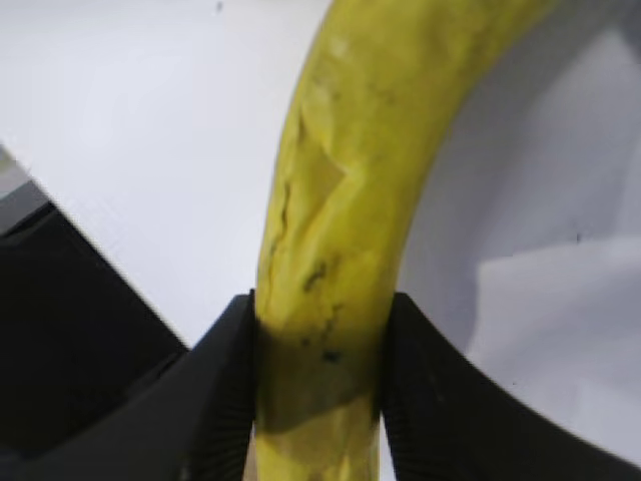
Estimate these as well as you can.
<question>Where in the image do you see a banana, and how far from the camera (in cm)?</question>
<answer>346,180, 8.5 centimetres</answer>
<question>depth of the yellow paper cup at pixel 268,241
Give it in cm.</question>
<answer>Yellow paper cup not visible.</answer>
